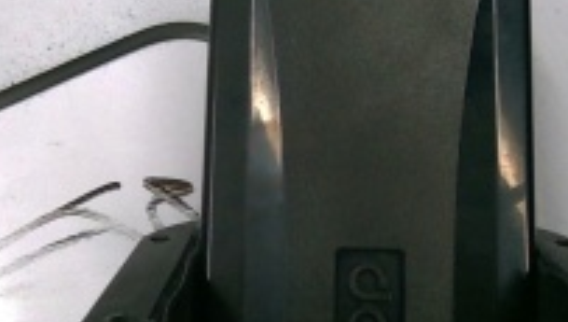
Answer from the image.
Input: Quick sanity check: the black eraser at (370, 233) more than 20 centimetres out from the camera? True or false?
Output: false
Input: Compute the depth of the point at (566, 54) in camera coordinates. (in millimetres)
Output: Roughly 132 millimetres.
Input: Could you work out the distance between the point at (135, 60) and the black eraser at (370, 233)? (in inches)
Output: Somewhere around 3 inches.
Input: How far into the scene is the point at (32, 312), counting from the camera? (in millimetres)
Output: 112 millimetres, roughly.
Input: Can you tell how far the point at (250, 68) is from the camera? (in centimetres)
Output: The point at (250, 68) sits about 8 centimetres away.
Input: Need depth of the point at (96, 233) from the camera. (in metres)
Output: The camera is 0.12 metres from the point at (96, 233).
